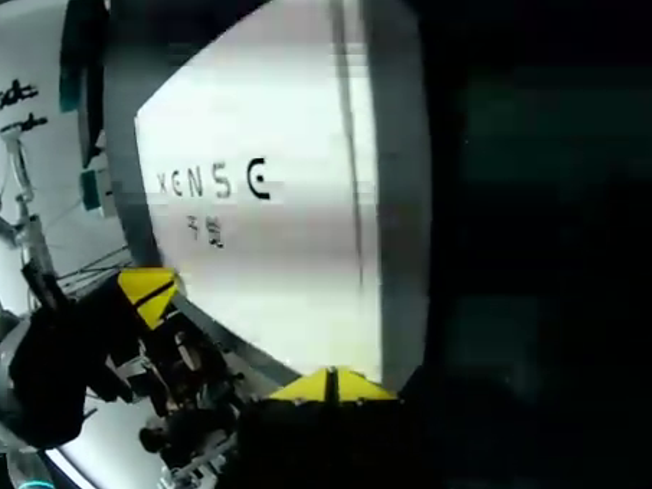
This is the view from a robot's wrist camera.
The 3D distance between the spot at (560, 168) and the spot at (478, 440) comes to 127mm.
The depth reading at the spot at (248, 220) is 115mm.
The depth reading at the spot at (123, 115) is 366mm.
